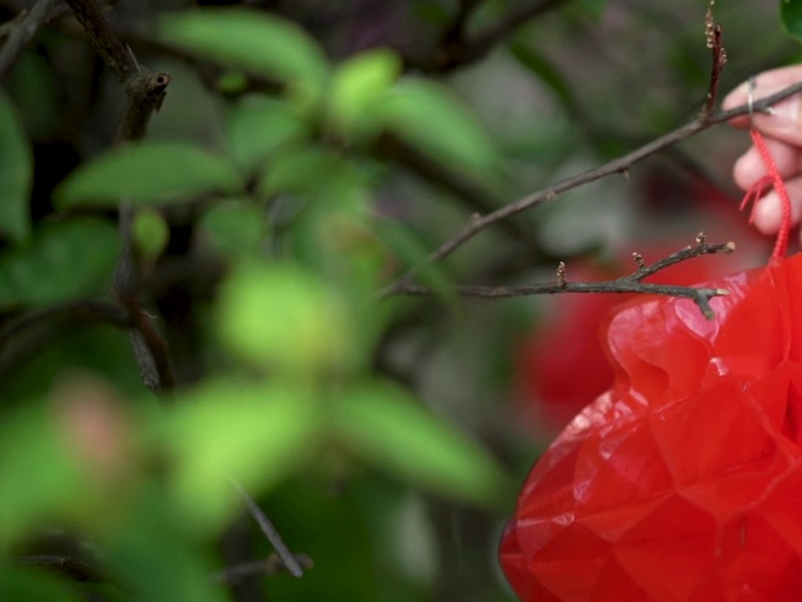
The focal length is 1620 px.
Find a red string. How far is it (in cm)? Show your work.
Pixel: (779, 192)
Opposite edges: (757, 130), (784, 258)
Size in pixels = √((784 - 757)² + (258 - 130)²) = 131 px
True size ≈ 4.4 cm
Depth = focal length · true size / size in pixels = 1620 · 4.4 / 131 = 54.4 cm
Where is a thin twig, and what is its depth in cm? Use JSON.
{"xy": [596, 176], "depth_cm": 46.9}
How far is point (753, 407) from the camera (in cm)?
47.1
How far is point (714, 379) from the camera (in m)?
0.474
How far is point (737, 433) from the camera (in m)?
0.475
